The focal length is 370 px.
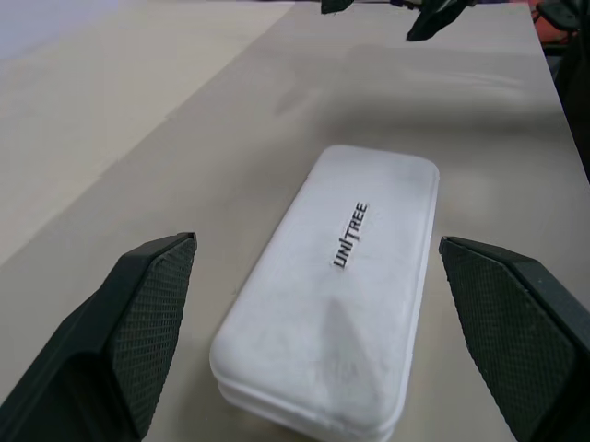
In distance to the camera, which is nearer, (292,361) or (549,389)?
(549,389)

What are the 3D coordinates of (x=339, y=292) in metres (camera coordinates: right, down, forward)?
(0.021, 0.032, 0.166)

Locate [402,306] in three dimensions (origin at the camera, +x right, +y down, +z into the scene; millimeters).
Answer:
(48, 37, 159)

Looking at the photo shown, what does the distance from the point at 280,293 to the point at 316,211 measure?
0.062 metres

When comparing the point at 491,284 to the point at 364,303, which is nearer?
the point at 491,284

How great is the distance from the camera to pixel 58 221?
28.6cm

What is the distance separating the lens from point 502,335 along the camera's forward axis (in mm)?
73

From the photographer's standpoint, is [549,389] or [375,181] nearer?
[549,389]

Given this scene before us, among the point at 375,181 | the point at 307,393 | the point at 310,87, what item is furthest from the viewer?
the point at 310,87

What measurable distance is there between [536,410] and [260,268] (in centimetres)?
13.3

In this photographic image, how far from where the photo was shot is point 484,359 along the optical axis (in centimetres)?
7.9

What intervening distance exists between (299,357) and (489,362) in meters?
0.081

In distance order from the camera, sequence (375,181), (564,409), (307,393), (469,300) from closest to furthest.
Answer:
(564,409), (469,300), (307,393), (375,181)

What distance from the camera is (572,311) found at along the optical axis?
62 millimetres

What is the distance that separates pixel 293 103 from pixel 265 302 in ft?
0.905

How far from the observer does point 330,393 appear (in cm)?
13.3

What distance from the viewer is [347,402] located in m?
0.130

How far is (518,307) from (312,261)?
0.393 feet

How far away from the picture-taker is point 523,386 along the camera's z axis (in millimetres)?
67

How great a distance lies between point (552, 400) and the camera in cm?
6.0

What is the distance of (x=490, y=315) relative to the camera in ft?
0.252

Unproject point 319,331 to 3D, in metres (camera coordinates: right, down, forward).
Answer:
(0.010, 0.046, 0.152)

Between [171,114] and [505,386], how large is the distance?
39.5 centimetres
